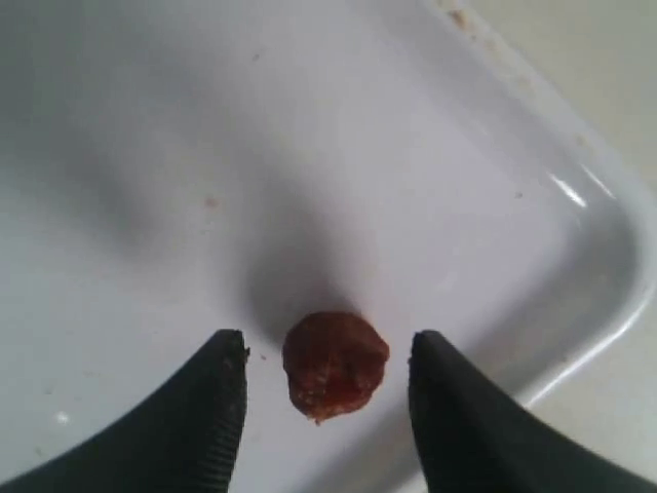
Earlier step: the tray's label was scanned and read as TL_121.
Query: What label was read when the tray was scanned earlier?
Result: TL_121
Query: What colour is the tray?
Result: The tray is white.
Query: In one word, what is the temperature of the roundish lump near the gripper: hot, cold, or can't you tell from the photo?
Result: Unknown
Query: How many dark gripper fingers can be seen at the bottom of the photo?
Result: Two fingers
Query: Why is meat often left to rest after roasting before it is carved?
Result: Resting helps the meat keep its juices when it is cut.
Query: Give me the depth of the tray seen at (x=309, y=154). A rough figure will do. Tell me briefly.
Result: About 0.13 metres.
